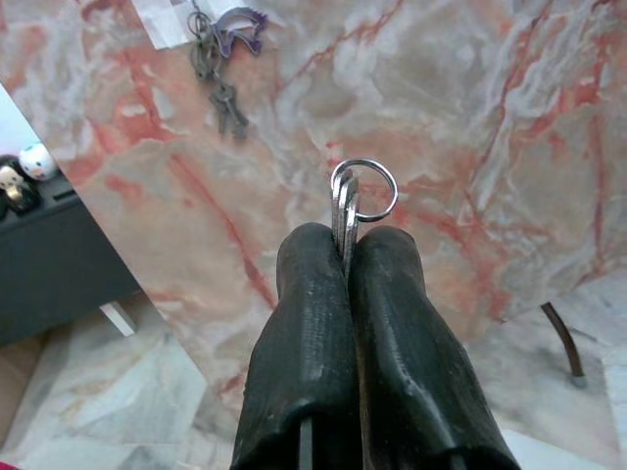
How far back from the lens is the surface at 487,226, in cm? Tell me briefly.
Roughly 62.7 cm from the viewpoint.

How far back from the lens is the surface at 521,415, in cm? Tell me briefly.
Roughly 84.0 cm from the viewpoint.

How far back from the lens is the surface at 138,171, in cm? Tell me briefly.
Roughly 44.2 cm from the viewpoint.

